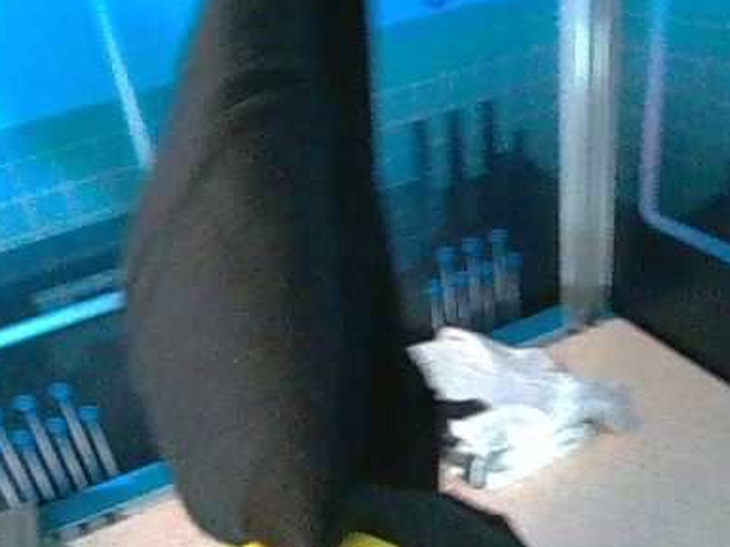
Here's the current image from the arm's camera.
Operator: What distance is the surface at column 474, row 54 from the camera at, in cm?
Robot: 81.1
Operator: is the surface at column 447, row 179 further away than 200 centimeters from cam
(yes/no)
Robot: No
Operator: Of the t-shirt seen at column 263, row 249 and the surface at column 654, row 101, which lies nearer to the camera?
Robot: t-shirt seen at column 263, row 249
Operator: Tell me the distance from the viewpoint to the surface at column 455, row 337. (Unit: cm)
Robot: 91.6
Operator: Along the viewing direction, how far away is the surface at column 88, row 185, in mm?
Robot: 691
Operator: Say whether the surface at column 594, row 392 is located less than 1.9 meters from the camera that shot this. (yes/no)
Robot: Yes
